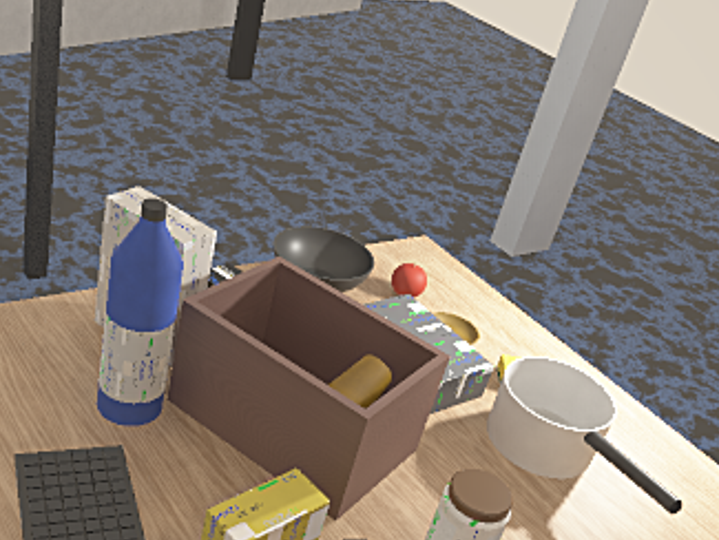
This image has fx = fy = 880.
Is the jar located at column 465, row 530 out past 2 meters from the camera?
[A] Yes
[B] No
B
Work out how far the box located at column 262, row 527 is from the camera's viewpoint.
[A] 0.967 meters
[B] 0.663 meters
A
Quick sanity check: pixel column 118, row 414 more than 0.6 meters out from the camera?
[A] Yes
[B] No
A
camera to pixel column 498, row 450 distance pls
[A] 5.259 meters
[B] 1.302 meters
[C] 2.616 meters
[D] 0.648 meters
B
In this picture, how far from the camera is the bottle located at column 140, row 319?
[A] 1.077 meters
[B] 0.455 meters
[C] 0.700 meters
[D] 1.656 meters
A
